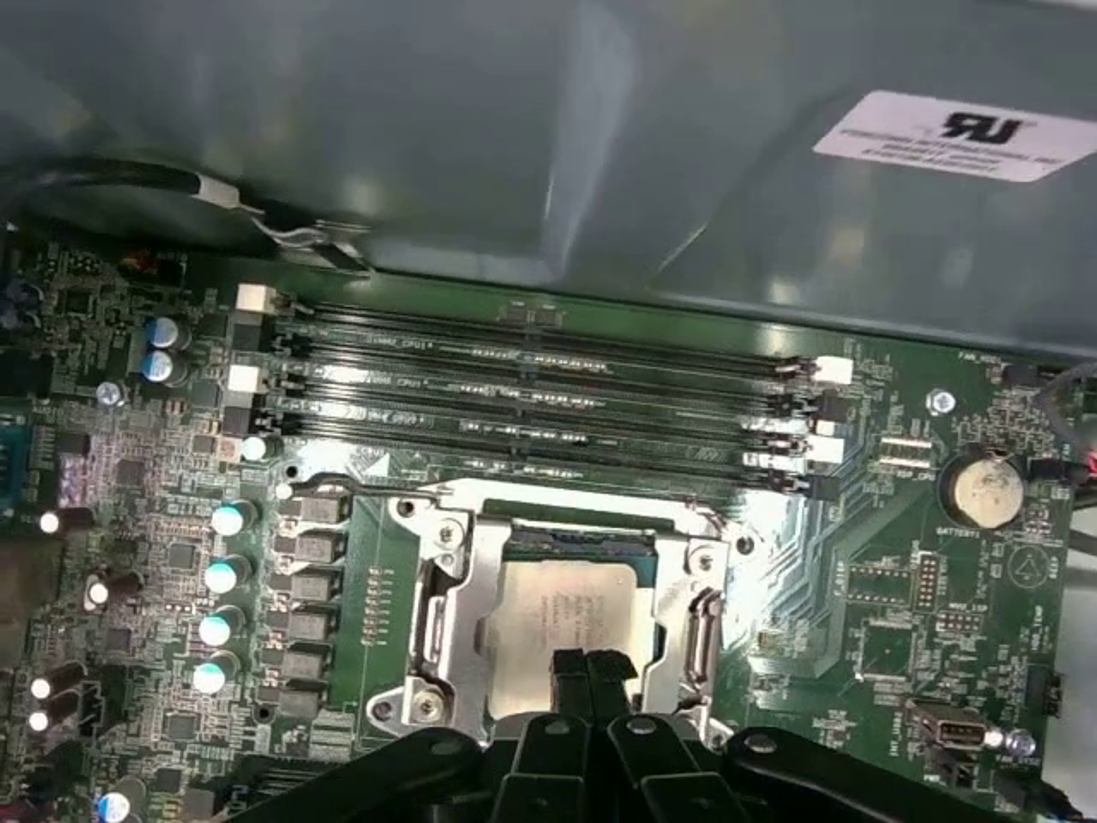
What gripper opening do I need for the coin battery at (981,489)?
A. 2.3 centimeters
B. 3.7 centimeters
Answer: A.
What's the z-distance of the silvery cpu cover at (449,604) from the camera?
A. 10.2 centimeters
B. 6.0 centimeters
C. 17.6 centimeters
Answer: C.
Can you measure the coin battery at (981,489) to the silvery cpu cover at (449,604)?
A. 36.8 centimeters
B. 23.4 centimeters
C. 14.9 centimeters
Answer: C.
